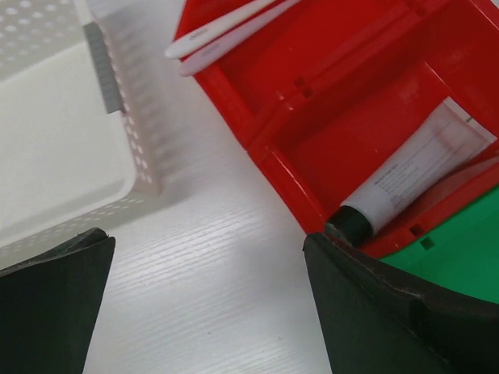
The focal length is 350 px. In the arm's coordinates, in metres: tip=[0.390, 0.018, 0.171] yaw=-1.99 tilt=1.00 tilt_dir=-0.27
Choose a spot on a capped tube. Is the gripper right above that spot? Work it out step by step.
Capped tube: pixel (416, 165)
Spot straight below the gripper: (252, 233)
Error right in the picture ≈ 0.126 m
Error up in the picture ≈ 0.049 m
Picture right, in the arm's axes = (cos(yaw), sin(yaw)) = (cos(-1.99), sin(-1.99)) = (-0.407, -0.913)
Picture up, in the arm's axes = (-sin(yaw), cos(yaw)) = (0.913, -0.407)
Move = error right × picture right + error up × picture up = 0.126 × (-0.407, -0.913) + 0.049 × (0.913, -0.407) = (-0.007, -0.135) m
Target = tip + move = (0.390, 0.018) + (-0.007, -0.135) = (0.383, -0.117) m
Distance to move = √((-0.007)² + (-0.135)²) = 0.135 m
Lined up (within 0.02 m)? 0.135 ≥ 0.02, so no
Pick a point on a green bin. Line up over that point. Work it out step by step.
Green bin: pixel (488, 243)
Spot straight below the gripper: (252, 233)
Error right in the picture ≈ 0.187 m
Error up in the picture ≈ -0.007 m
Picture right, in the arm's axes = (cos(yaw), sin(yaw)) = (cos(-1.99), sin(-1.99)) = (-0.407, -0.913)
Picture up, in the arm's axes = (-sin(yaw), cos(yaw)) = (0.913, -0.407)
Move = error right × picture right + error up × picture up = 0.187 × (-0.407, -0.913) + (-0.007) × (0.913, -0.407) = (-0.082, -0.168) m
Target = tip + move = (0.390, 0.018) + (-0.082, -0.168) = (0.308, -0.150) m
Distance to move = √((-0.082)² + (-0.168)²) = 0.187 m
Lined up before moving (within 0.02 m)? 0.187 ≥ 0.02, so no
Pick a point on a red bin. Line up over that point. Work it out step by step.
Red bin: pixel (375, 90)
Spot straight below the gripper: (252, 233)
Error right in the picture ≈ 0.106 m
Error up in the picture ≈ 0.121 m
Picture right, in the arm's axes = (cos(yaw), sin(yaw)) = (cos(-1.99), sin(-1.99)) = (-0.407, -0.913)
Picture up, in the arm's axes = (-sin(yaw), cos(yaw)) = (0.913, -0.407)
Move = error right × picture right + error up × picture up = 0.106 × (-0.407, -0.913) + 0.121 × (0.913, -0.407) = (0.067, -0.146) m
Target = tip + move = (0.390, 0.018) + (0.067, -0.146) = (0.457, -0.128) m
Distance to move = √(0.067² + (-0.146)²) = 0.161 m
Lined up before moving (within 0.02 m)? 0.161 ≥ 0.02, so no
